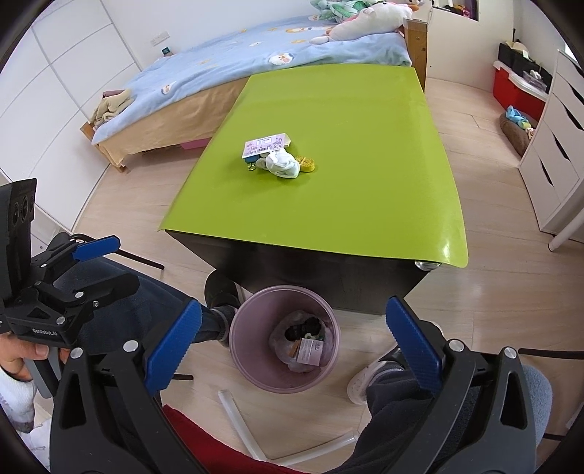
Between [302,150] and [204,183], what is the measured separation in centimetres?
17.3

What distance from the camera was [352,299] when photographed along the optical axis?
1.423ft

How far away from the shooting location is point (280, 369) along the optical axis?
0.47 meters

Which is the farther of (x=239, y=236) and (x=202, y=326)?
(x=202, y=326)

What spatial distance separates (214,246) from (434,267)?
0.992 feet

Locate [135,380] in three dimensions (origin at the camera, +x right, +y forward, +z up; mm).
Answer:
(-50, 47, -45)

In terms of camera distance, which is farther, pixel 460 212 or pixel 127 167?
pixel 127 167

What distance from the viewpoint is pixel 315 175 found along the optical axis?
0.999ft

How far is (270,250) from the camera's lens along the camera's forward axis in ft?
0.94

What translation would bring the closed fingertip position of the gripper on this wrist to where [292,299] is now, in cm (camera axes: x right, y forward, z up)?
(-0.1, 35.1, -10.3)

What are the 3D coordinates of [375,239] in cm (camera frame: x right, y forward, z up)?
(9.4, 24.1, -0.3)

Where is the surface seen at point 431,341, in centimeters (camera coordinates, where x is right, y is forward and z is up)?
(5.4, 6.8, -4.1)

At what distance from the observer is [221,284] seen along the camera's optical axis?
63.1cm

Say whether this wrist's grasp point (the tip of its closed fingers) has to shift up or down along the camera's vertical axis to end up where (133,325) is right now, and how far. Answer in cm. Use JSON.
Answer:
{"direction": "down", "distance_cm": 8.3}

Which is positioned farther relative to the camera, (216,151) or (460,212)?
(216,151)

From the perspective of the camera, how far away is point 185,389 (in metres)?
0.54

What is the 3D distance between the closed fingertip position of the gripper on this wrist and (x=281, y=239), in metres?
0.14

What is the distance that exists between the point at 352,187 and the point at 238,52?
40.68 inches

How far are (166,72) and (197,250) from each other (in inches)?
58.95

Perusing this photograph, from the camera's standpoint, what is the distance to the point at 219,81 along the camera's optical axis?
0.64m

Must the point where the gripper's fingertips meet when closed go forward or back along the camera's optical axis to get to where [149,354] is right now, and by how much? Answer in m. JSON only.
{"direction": "back", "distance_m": 0.068}

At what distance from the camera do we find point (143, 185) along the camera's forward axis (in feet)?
3.74

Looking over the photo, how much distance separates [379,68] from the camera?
451 mm

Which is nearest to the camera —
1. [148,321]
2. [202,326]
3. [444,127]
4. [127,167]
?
[148,321]

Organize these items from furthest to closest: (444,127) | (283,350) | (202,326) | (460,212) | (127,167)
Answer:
(127,167)
(444,127)
(283,350)
(202,326)
(460,212)

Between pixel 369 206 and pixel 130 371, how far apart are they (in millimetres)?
272

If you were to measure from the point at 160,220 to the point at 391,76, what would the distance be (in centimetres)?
106.5
